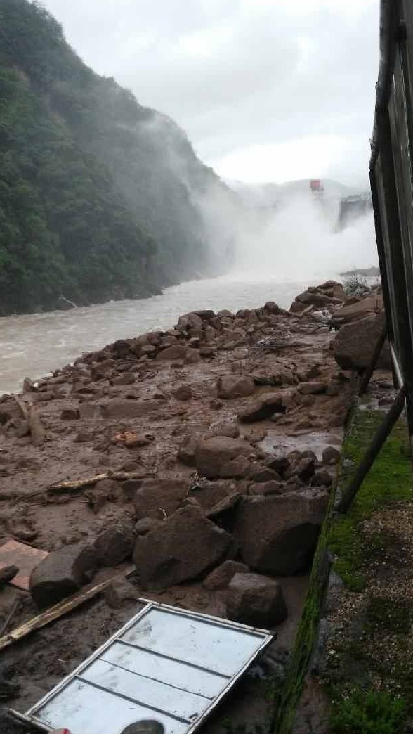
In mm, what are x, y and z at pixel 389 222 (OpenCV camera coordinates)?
(698, -551, 2650)

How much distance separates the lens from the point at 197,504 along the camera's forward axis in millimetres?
4288

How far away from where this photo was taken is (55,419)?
7.88 m

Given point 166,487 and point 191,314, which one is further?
point 191,314

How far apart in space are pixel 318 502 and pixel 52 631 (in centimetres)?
150

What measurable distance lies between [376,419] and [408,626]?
223 centimetres

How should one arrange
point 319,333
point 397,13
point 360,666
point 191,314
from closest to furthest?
point 397,13, point 360,666, point 319,333, point 191,314

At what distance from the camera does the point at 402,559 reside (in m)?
2.64

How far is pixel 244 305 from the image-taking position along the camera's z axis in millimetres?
26838

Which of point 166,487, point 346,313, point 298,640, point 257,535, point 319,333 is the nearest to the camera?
point 298,640

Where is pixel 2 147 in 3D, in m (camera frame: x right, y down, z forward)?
(-11.73, -12.57, 39.57)

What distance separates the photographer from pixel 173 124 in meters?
75.2

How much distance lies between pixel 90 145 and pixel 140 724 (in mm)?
57893

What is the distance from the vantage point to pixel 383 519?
302 centimetres

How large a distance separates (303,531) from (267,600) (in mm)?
476

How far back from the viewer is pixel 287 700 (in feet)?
7.02

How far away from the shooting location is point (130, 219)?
43637 millimetres

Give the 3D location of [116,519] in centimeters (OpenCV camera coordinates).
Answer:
(-62, 104, 472)

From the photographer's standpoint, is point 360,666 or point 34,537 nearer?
point 360,666

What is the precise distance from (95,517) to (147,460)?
1141 millimetres

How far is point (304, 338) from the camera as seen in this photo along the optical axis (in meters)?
10.8

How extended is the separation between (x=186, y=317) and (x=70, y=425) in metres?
5.76

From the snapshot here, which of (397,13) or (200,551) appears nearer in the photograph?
(397,13)
